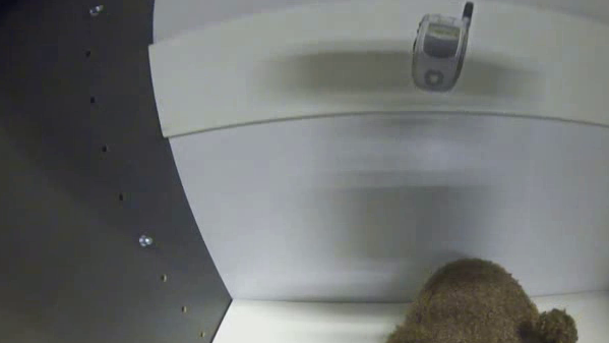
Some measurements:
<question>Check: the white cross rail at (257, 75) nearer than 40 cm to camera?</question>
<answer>Yes</answer>
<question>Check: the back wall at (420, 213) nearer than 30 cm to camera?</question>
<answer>Yes</answer>
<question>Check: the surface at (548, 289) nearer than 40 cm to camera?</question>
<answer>Yes</answer>
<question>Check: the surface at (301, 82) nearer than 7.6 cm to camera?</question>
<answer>No</answer>
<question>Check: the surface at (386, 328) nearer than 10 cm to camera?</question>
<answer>No</answer>
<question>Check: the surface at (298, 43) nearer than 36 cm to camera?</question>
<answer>Yes</answer>
